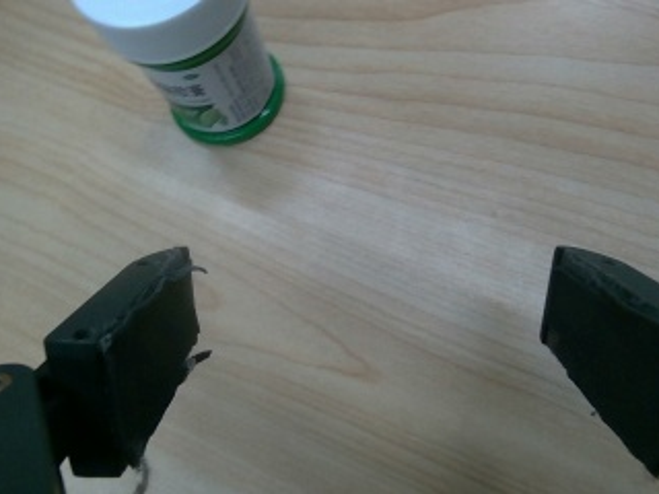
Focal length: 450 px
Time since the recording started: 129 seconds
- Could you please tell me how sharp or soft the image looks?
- Slightly soft and grainy
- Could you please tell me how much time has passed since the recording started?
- 129 seconds have passed since the recording started.
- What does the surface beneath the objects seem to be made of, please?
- It seems to be made of light-coloured wood or a wood-look laminate.
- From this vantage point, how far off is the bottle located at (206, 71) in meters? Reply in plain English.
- The depth is 0.114 meters.
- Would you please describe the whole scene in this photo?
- A white container with a green base and a printed label stands near the top left of a light wood-grain surface. Two dark gripper fingers reach in from the left and right edges. The surface between the fingers is empty.
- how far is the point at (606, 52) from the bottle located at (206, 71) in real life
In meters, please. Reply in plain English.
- Roughly 0.121 meters in a straight line.
